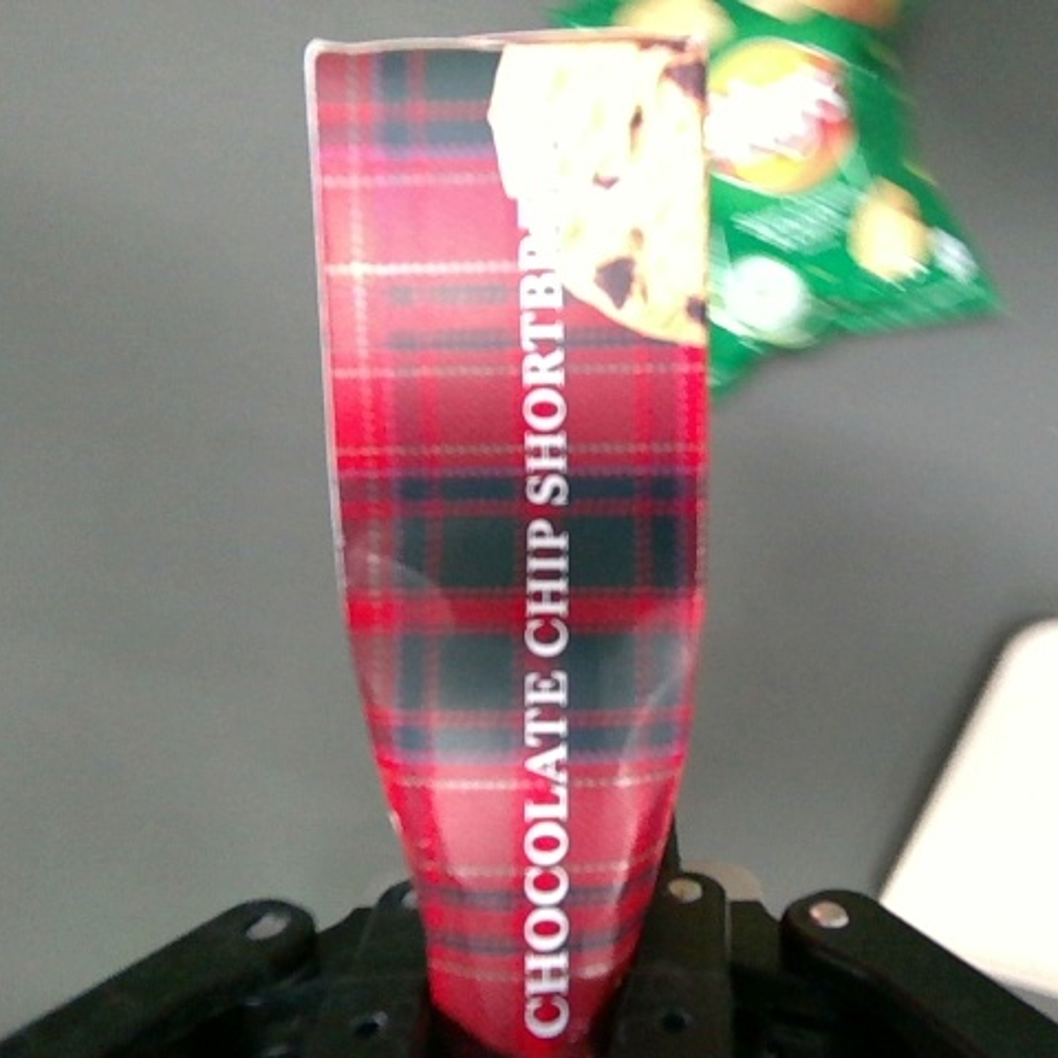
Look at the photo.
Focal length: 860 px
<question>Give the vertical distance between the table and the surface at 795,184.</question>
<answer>2.4 inches</answer>
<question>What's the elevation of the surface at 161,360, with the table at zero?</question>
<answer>0.0 inches</answer>
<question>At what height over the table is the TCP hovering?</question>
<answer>14.4 inches</answer>
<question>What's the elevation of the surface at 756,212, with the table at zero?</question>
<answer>2.3 inches</answer>
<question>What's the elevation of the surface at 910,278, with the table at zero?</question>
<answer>1.9 inches</answer>
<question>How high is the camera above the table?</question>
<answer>19.8 inches</answer>
